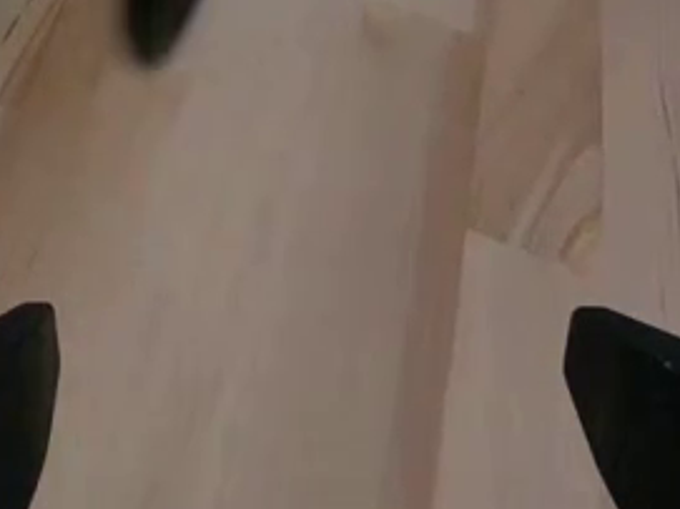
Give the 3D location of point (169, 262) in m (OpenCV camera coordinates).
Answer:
(-0.047, 0.002, 0.221)

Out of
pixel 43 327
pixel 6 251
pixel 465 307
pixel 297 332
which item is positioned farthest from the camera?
pixel 465 307

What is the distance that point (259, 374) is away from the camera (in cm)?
21.8

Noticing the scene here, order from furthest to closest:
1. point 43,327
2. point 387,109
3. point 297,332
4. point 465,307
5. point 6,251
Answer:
point 387,109
point 465,307
point 297,332
point 6,251
point 43,327

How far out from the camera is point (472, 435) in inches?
9.19

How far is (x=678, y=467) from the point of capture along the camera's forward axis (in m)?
0.09

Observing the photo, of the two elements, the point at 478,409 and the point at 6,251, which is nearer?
the point at 6,251

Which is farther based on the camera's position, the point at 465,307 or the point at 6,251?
the point at 465,307

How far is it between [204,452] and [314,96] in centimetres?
12.0

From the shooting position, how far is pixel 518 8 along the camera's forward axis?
1.033ft

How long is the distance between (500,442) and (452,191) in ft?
0.26

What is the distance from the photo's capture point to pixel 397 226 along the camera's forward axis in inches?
9.95

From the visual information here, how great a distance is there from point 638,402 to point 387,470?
0.13 metres

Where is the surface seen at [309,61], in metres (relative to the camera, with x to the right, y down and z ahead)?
(-0.011, -0.065, 0.268)

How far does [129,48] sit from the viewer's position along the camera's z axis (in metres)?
0.24

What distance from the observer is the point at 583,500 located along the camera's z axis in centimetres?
23.7

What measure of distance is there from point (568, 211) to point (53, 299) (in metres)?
0.17

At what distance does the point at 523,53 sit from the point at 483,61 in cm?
1.9

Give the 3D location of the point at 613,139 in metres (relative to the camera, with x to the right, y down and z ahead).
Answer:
(0.098, -0.042, 0.303)

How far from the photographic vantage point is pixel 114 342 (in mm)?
207

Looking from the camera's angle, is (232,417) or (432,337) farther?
(432,337)

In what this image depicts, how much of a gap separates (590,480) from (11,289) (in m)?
0.17

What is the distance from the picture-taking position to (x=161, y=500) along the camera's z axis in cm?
19.6
